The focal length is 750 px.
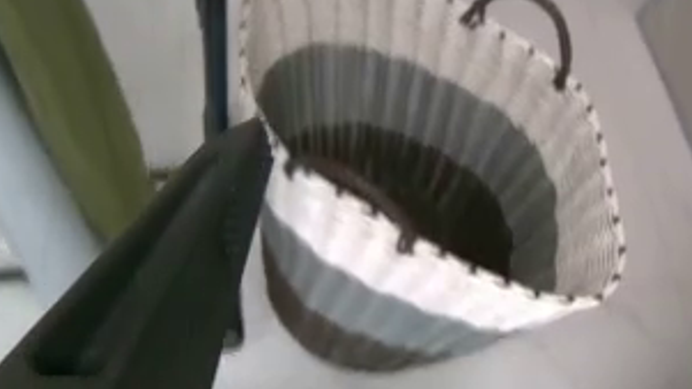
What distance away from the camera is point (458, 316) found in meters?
0.816

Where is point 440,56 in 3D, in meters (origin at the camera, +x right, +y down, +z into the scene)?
(0.128, -0.186, 0.987)

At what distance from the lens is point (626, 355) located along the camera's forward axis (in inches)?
47.46

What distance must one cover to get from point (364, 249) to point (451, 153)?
402 mm

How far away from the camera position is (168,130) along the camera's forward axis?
1.273 metres

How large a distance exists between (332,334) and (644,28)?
41.34 inches

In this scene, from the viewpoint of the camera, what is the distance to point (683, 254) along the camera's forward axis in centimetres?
132.4

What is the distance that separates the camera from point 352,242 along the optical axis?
0.774 meters

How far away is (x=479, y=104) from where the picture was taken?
3.324 feet

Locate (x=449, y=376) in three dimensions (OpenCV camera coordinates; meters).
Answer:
(0.162, 0.280, 1.146)

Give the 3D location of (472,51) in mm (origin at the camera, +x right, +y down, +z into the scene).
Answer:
(164, -184, 937)

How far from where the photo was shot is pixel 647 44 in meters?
1.561

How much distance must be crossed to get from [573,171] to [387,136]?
1.167 ft

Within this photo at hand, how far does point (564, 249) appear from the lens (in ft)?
2.958

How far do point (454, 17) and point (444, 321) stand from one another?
1.213ft

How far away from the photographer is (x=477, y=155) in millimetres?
1098
